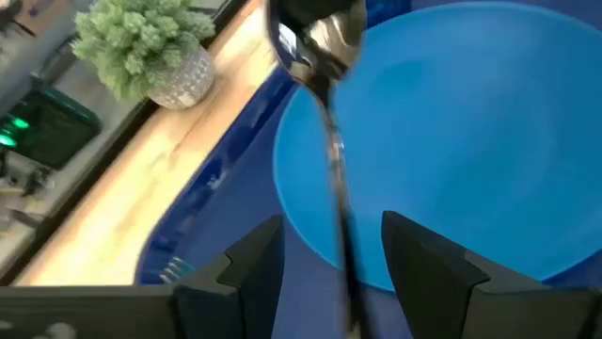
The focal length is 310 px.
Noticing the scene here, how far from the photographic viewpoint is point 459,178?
0.219m

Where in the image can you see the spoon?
(329, 141)

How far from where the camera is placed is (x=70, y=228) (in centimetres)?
40.2

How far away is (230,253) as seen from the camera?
0.238 feet

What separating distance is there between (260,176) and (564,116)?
0.242m

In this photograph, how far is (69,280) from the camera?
354 millimetres

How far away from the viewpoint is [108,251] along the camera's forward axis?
0.349 m

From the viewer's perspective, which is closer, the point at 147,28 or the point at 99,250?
the point at 147,28

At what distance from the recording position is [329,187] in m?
0.251

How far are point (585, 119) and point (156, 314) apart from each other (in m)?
0.255

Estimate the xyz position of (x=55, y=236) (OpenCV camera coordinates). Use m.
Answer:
(-0.334, 0.086, 0.406)

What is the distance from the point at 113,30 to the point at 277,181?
0.769ft

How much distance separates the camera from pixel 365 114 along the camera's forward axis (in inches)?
11.00

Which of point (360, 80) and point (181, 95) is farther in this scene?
point (181, 95)

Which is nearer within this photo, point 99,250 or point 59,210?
point 99,250

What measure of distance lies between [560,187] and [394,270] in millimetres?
161

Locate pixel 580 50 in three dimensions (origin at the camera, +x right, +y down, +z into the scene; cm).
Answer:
(18.7, -8.3, 20.4)

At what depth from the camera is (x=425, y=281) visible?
2.94 inches
